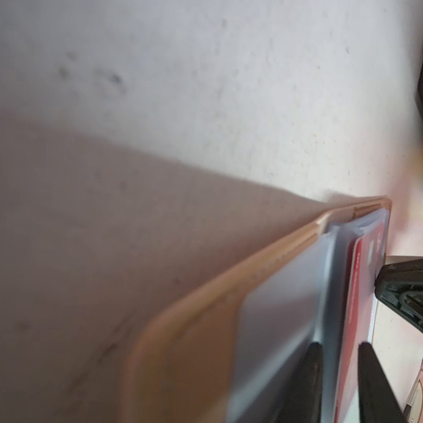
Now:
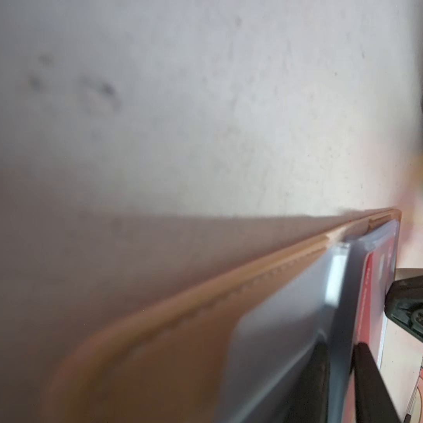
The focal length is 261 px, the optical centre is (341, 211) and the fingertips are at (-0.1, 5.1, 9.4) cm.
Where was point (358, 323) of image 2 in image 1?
[350, 304]
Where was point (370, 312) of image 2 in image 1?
[360, 293]
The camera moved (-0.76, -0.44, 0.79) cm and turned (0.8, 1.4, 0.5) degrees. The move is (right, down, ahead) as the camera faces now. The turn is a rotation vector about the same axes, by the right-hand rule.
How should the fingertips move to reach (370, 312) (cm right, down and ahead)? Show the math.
Match in image 1: (360, 293)
Lens distortion: small
With the camera's turn undone = (360, 293) rotated by (-0.8, -1.4, -0.5) degrees = (354, 297)
Shift in x = 354 - 370 = -16 px
Pixels from centre = 354 - 341 = 13 px
Depth = (focal length × move right - pixels from centre × move ahead) / shift = (261 × (-0.76) - 13 × 0.79) / (-16) = (-198.36 - 10.27) / (-16) = -208.63 / (-16) = 13.0 cm
Right of the camera ≈ 1.5 cm
Down from the camera ≈ 4.7 cm
From the fingertips = (right, down, depth) - fingertips = (1.5, 4.7, 13.0) - (-0.1, 5.1, 9.4) = (1.6, -0.4, 3.6) cm
Is that point where the fingertips would close? no
